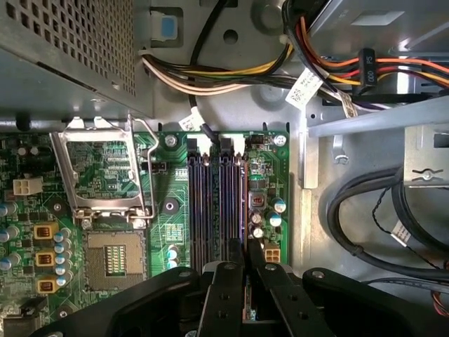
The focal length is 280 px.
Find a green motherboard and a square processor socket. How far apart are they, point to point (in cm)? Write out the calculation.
Green motherboard: at (99, 259), depth ≈ 18.7 cm
Square processor socket: at (114, 255), depth ≈ 18.8 cm
Difference in the image plane ≈ 1.0 cm
Depth difference = 18.8 − 18.7 = 0.1 cm
Straight-line distance = √(difference in the image plane² + depth difference²) = √(1.0² + 0.1²) = 1.0 cm
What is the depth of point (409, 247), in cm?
19.8
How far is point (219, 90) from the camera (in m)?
0.185
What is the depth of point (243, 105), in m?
0.193
